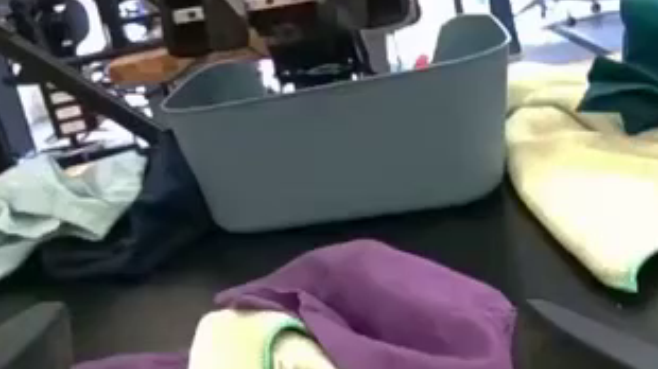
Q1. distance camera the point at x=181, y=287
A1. The point at x=181, y=287 sits about 53.0 centimetres away.

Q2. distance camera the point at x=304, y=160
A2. The point at x=304, y=160 sits about 54.6 centimetres away.

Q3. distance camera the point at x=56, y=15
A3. The point at x=56, y=15 sits about 231.1 centimetres away.

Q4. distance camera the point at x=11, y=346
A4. The point at x=11, y=346 sits about 8.2 centimetres away.

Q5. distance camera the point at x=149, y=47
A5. The point at x=149, y=47 sits about 196.0 centimetres away.

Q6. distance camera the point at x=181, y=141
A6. The point at x=181, y=141 sits about 54.9 centimetres away.

